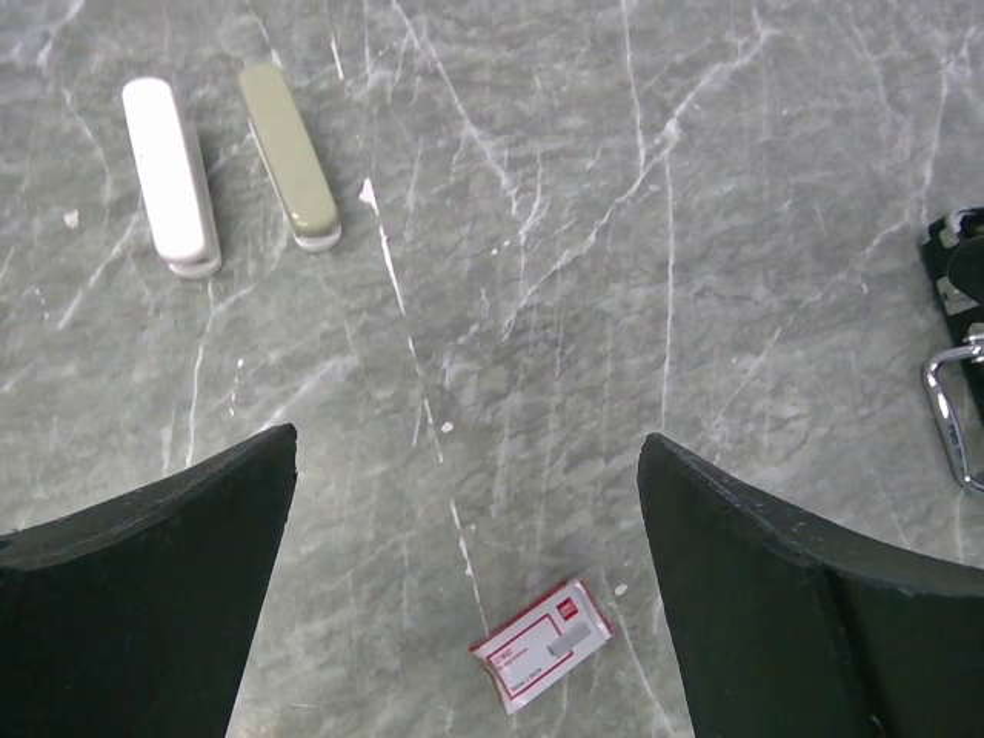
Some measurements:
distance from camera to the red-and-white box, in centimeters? 33.9 centimetres
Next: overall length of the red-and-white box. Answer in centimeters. 7.0 centimetres
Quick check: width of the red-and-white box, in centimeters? 4.0 centimetres
